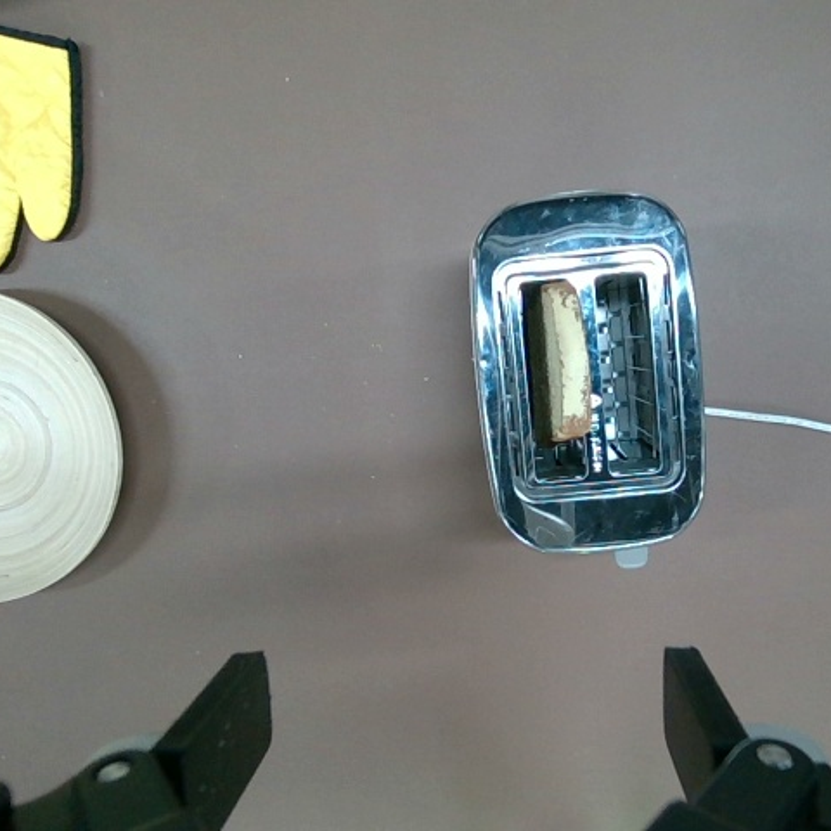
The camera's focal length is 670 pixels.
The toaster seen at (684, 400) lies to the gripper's right.
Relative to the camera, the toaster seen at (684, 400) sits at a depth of 46.7 centimetres.
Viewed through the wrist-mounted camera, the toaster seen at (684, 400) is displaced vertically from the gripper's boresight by 3.6 centimetres up.
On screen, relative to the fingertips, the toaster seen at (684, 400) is higher.
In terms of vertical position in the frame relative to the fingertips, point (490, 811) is further down.
